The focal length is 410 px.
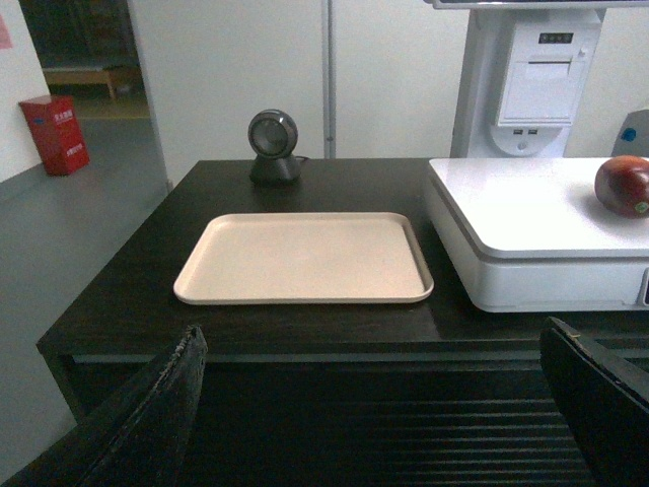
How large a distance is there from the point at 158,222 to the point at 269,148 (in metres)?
0.24

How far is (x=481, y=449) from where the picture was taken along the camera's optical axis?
0.48m

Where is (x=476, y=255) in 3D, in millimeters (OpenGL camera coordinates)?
(142, -3, -409)

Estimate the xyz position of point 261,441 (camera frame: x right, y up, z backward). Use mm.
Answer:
(-84, -217, -464)

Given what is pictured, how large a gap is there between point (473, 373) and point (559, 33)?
0.49 meters

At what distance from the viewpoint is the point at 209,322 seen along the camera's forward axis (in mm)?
433

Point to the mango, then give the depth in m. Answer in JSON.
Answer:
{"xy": [624, 185], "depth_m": 0.413}

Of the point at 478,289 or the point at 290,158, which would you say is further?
the point at 290,158

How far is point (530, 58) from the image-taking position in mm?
586

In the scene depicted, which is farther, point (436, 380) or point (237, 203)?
point (237, 203)

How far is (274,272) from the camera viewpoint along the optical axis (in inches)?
20.23

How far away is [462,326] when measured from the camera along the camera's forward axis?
42.0 cm

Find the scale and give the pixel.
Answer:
(527,208)

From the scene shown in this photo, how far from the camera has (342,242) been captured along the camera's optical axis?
573 mm

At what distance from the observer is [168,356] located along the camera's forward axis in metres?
0.09

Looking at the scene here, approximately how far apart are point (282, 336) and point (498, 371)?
0.23m

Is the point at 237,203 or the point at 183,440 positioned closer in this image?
the point at 183,440

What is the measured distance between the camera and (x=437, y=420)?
1.484ft

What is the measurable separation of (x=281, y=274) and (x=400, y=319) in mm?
162
